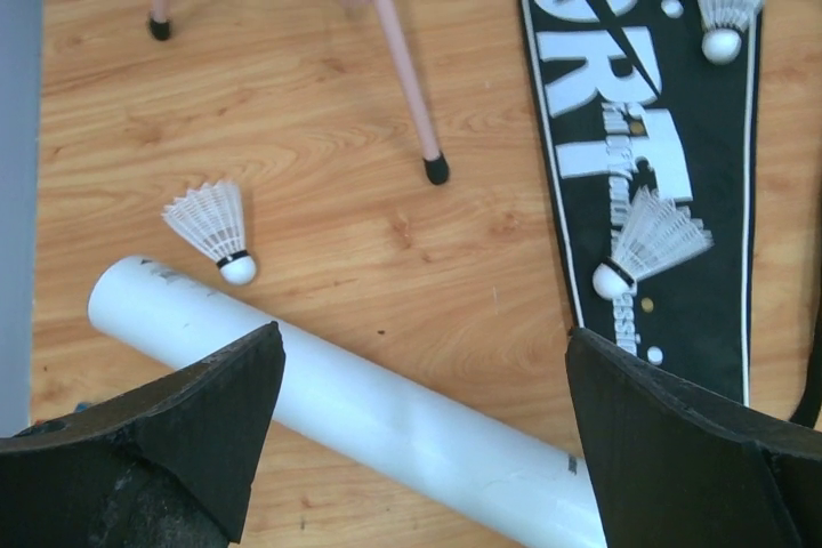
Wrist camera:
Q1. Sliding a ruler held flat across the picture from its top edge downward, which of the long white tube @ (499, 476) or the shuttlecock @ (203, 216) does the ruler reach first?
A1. the shuttlecock

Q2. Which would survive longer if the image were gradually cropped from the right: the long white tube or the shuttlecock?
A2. the shuttlecock

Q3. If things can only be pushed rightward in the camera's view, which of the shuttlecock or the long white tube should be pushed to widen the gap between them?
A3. the long white tube

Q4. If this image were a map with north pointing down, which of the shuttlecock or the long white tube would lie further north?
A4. the long white tube

